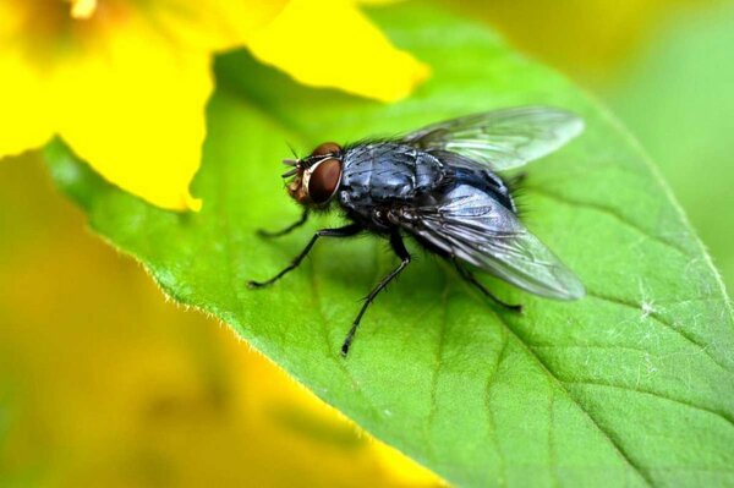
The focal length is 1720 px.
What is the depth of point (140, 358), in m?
0.084
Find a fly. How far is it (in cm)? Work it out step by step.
Pixel: (441, 197)
Edge pixels: (289, 192), (514, 199)
Size in the image = sqrt((514 - 289)^2 + (199 - 192)^2) = 225 px
Physical size ≈ 1.0 cm
Distance from the camera = focal length * physical size / size in the image = 1720 * 1.0 / 225 = 7.6 cm
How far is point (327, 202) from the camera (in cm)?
7.9
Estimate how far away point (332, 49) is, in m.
0.077
